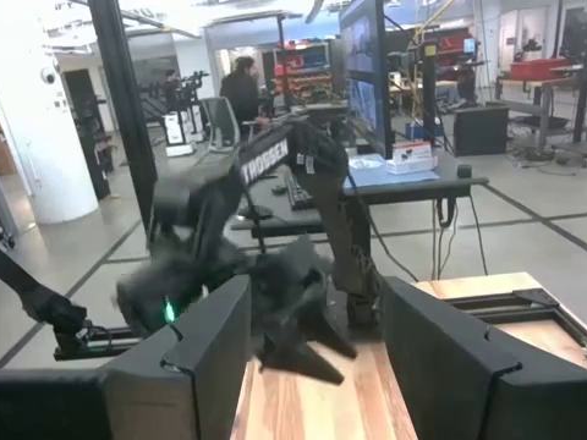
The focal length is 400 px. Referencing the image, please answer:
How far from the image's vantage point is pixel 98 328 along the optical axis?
86.2 centimetres

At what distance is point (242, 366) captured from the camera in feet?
0.304

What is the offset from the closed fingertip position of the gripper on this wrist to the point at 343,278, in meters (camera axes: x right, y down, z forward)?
(0.084, 0.088, 0.629)

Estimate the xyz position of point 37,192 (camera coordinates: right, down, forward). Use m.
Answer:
(-2.604, -0.279, 3.912)

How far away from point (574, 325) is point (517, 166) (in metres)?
4.279

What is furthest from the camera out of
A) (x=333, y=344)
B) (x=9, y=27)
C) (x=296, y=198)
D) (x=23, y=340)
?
(x=9, y=27)

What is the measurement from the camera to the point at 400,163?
4.199 feet

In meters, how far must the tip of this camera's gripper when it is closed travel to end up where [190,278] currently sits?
0.288

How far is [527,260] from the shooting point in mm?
2655

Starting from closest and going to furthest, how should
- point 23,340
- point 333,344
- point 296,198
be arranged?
point 333,344
point 296,198
point 23,340

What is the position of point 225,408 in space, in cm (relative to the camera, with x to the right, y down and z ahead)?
(-1.4, 3.8, 7.8)

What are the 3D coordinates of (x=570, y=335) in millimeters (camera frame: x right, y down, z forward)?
(504, 211, 735)

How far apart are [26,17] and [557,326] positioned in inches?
176.84

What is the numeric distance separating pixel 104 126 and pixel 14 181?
1.293 m

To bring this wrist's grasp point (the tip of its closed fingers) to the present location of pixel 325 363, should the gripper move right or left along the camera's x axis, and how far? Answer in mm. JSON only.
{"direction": "right", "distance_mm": 24}

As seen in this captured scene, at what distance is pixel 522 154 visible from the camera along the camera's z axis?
4.729 metres

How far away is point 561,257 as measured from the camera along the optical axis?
2.659m

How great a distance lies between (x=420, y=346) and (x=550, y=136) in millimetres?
5665

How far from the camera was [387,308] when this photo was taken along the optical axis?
10.1 cm

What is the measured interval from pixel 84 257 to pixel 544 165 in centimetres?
476.5

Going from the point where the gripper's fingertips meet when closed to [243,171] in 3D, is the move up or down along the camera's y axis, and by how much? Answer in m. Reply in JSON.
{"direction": "up", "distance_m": 0.072}

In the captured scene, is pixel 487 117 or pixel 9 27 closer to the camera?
pixel 9 27

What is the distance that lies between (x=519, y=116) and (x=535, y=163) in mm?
798

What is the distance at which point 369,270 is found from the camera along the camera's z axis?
0.752m

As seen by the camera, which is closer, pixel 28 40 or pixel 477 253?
pixel 477 253

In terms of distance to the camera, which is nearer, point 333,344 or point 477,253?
point 333,344

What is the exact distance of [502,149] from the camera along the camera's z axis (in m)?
4.924
